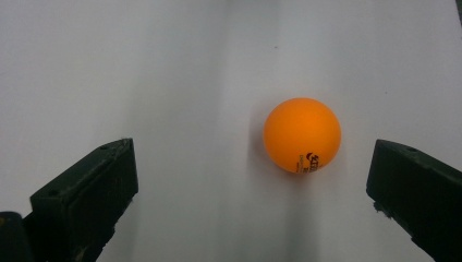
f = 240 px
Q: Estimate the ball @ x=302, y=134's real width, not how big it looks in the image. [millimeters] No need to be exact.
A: 39
